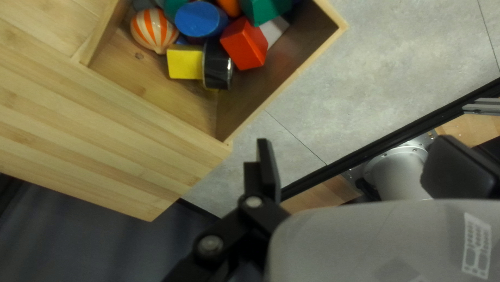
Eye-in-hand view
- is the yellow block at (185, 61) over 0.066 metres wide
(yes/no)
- No
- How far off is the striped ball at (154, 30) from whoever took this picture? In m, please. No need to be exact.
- 0.30 metres
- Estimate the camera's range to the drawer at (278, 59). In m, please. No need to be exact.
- 0.29 metres
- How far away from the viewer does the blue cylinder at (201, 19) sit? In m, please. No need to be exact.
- 0.27 metres
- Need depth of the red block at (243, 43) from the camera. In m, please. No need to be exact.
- 0.27 metres
